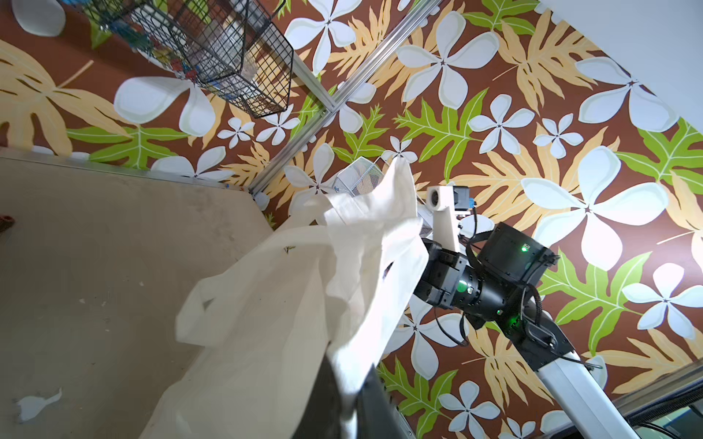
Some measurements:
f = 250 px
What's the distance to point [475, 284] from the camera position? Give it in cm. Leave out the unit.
31.8
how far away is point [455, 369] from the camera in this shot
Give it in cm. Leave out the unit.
67.4
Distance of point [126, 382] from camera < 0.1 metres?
Nope.
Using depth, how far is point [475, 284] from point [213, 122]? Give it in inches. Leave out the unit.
24.5
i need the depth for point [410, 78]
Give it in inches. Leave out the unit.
28.7
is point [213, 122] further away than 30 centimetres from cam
Yep.
